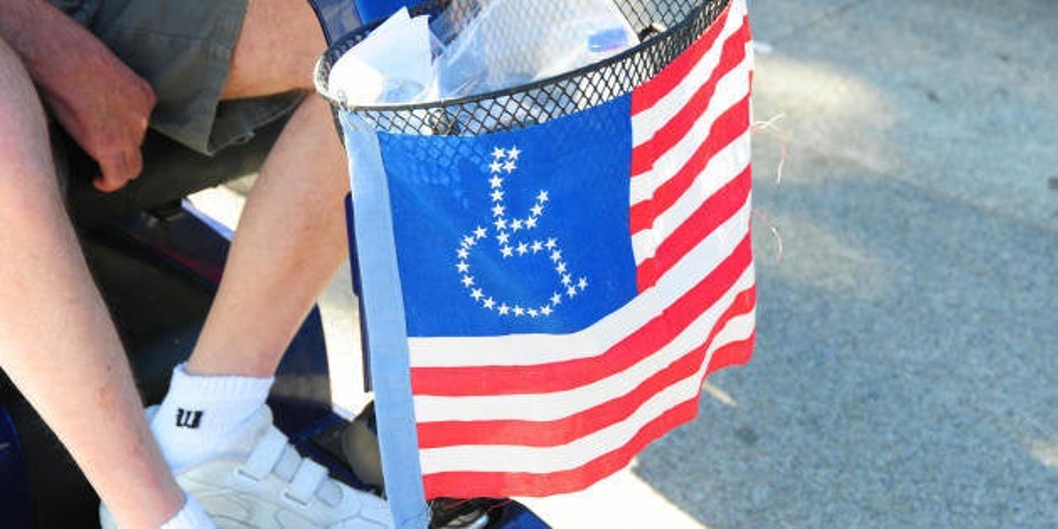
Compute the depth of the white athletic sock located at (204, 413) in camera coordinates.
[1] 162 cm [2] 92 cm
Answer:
1
